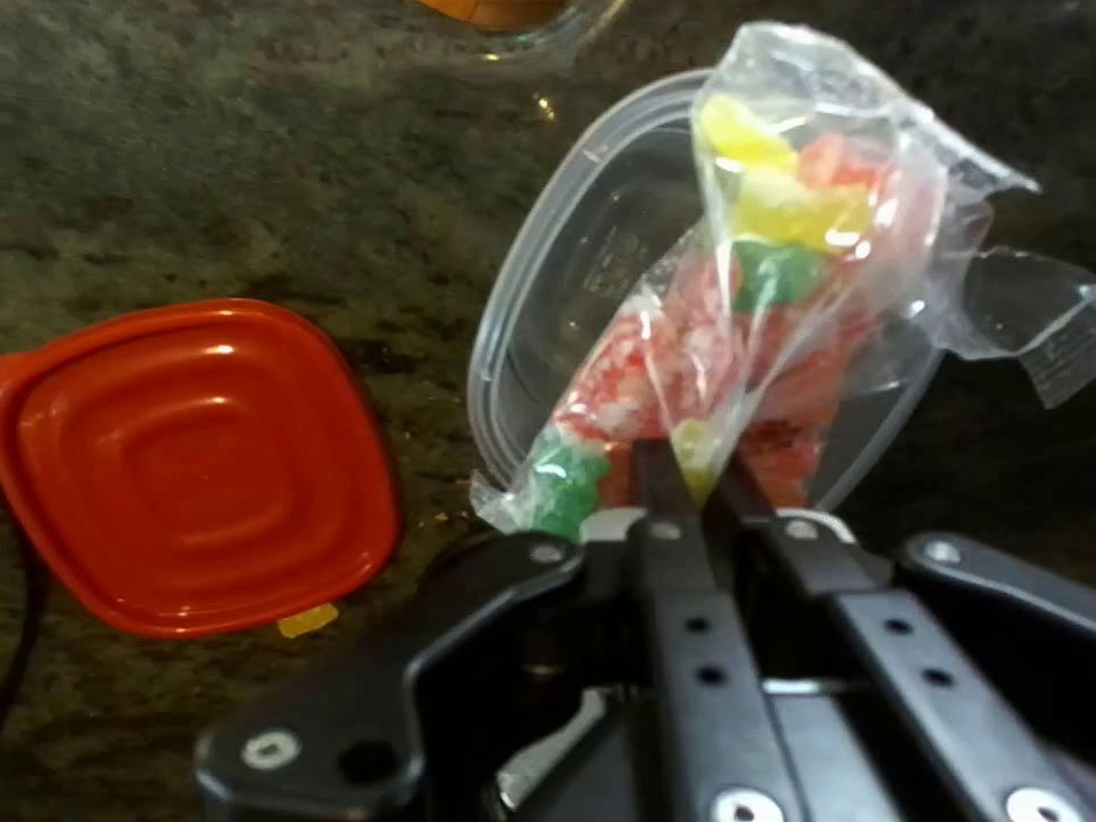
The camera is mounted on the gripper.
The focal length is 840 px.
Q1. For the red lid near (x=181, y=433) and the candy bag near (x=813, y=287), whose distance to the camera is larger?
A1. the red lid

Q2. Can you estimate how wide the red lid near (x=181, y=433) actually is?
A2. approx. 0.155 m

